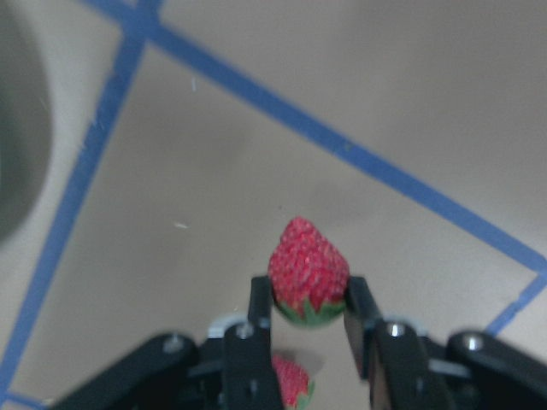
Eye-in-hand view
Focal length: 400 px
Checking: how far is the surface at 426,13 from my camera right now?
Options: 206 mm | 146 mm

146 mm

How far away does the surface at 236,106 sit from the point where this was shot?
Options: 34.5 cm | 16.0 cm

16.0 cm

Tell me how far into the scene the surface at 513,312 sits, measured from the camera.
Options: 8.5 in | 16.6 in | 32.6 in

8.5 in

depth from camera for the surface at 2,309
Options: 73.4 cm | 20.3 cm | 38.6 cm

20.3 cm

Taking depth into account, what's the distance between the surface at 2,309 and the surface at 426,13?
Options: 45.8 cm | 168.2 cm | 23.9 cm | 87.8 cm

23.9 cm

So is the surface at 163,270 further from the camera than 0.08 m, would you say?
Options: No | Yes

Yes

